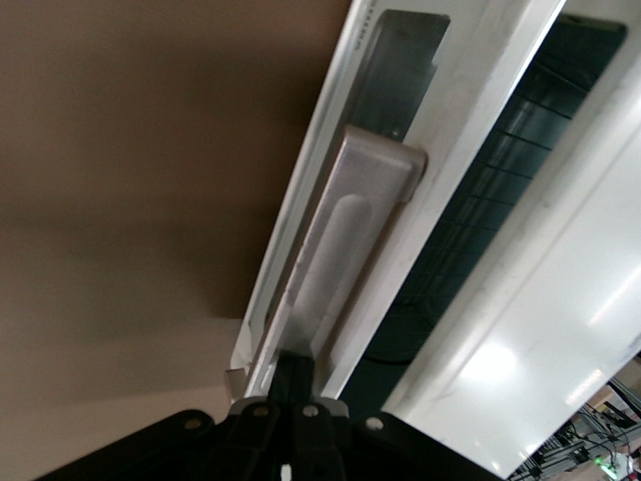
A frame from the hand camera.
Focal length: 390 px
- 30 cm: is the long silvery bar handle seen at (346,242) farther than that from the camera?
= No
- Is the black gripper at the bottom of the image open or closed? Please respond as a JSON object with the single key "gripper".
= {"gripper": "closed"}
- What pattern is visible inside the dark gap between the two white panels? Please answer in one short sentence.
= A grid of thin, dark crossing lines is visible inside the gap.
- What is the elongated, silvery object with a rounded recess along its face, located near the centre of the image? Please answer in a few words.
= A silvery bar handle.
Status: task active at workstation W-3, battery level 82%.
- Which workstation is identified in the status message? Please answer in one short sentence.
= The workstation identified is W-3.
